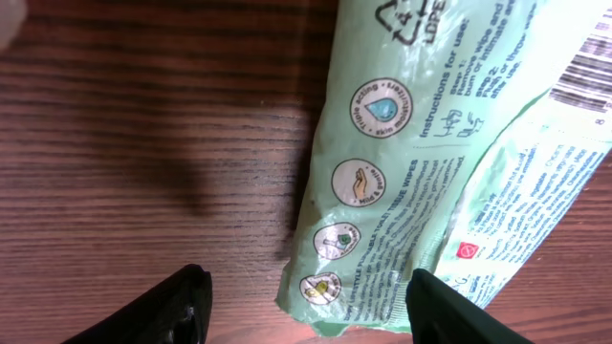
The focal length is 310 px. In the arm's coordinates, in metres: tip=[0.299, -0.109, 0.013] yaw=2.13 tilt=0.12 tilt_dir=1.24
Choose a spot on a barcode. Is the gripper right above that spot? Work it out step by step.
Barcode: at (580, 90)
Where the gripper would land: (303, 282)
Error right in the image ~ 0.062 m
Error up in the image ~ 0.059 m
Image right, in the arm's axes = (cos(yaw), sin(yaw)) = (cos(2.13), sin(2.13)) = (-0.531, 0.848)
Image up, in the arm's axes = (-sin(yaw), cos(yaw)) = (-0.848, -0.531)
Move = error right * image right + error up * image up = 0.062 * (-0.531, 0.848) + 0.059 * (-0.848, -0.531) = (-0.083, 0.021) m
Target = tip + move = (0.299, -0.109) + (-0.083, 0.021) = (0.216, -0.088) m
Length of the move = sqrt((-0.083)**2 + 0.021**2) = 0.086 m
Lined up (within 0.02 m)? 0.086 >= 0.02, so no
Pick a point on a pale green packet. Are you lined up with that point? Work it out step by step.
Pale green packet: at (443, 63)
Where the gripper would land: (303, 282)
Error right in the image ~ 0.027 m
Error up in the image ~ 0.066 m
Image right, in the arm's axes = (cos(yaw), sin(yaw)) = (cos(2.13), sin(2.13)) = (-0.531, 0.848)
Image up, in the arm's axes = (-sin(yaw), cos(yaw)) = (-0.848, -0.531)
Move = error right * image right + error up * image up = 0.027 * (-0.531, 0.848) + 0.066 * (-0.848, -0.531) = (-0.070, -0.012) m
Target = tip + move = (0.299, -0.109) + (-0.070, -0.012) = (0.229, -0.121) m
Length of the move = sqrt((-0.070)**2 + (-0.012)**2) = 0.071 m
Lined up (within 0.02 m)? 0.071 >= 0.02, so no
